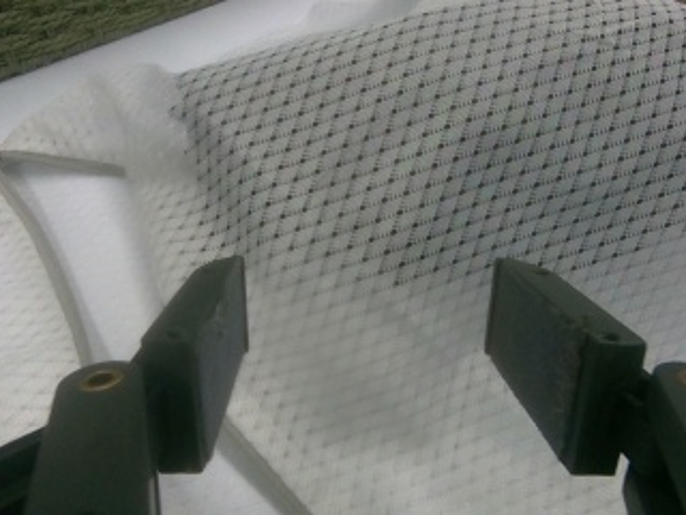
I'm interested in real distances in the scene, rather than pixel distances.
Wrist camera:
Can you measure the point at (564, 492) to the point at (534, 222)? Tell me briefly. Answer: Close to 3.8 inches.
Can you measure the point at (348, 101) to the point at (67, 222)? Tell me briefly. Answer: Close to 5.7 inches.
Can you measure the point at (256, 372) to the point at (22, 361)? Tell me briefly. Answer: Close to 3.5 inches.
